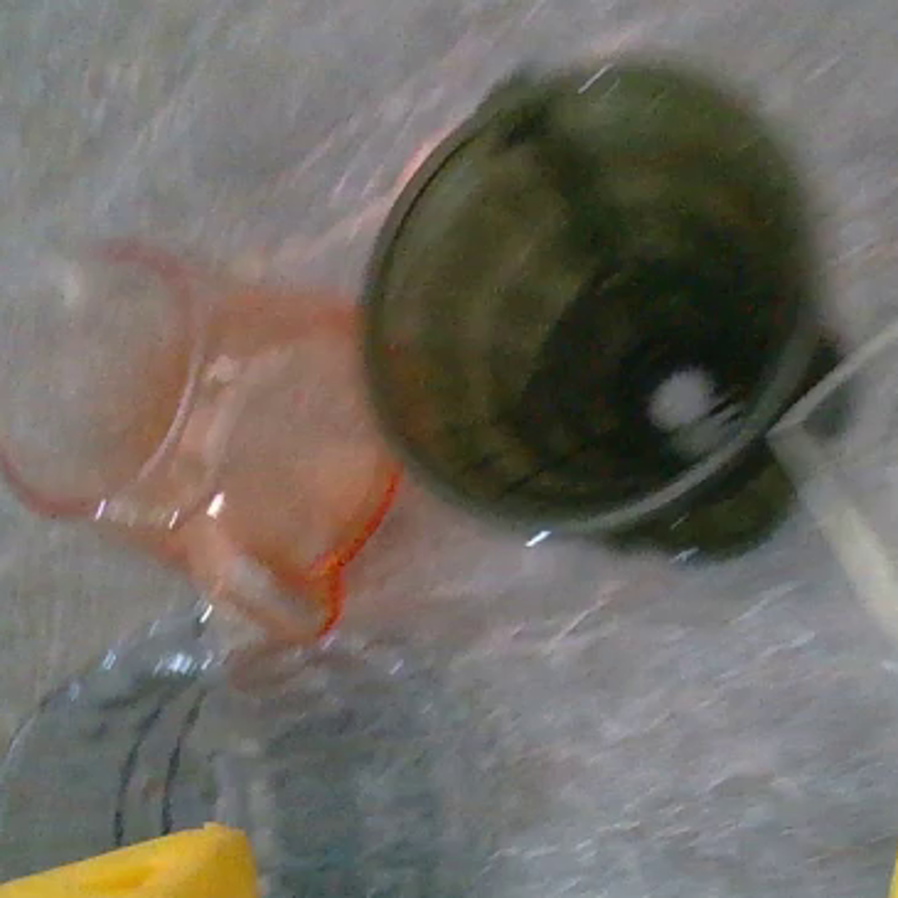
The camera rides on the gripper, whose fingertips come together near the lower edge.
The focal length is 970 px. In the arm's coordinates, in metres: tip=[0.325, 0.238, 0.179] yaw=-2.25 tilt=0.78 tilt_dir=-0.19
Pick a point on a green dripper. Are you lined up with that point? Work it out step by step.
Green dripper: at (589, 301)
Spot straight below the gripper: (857, 783)
Gap right in the picture ≈ -0.053 m
Gap up in the picture ≈ 0.122 m
Picture right, in the arm's axes = (cos(yaw), sin(yaw)) = (cos(-2.25), sin(-2.25)) = (-0.628, -0.778)
Picture up, in the arm's axes = (-sin(yaw), cos(yaw)) = (0.778, -0.628)
Move = gap right × picture right + gap up × picture up = -0.053 × (-0.628, -0.778) + 0.122 × (0.778, -0.628) = (0.128, -0.035) m
Goal = tip + move = (0.325, 0.238) + (0.128, -0.035) = (0.453, 0.203) m
Length of the move = √(0.128² + (-0.035)²) = 0.133 m
Lined up (within 0.02 m)? 0.133 ≥ 0.02, so no
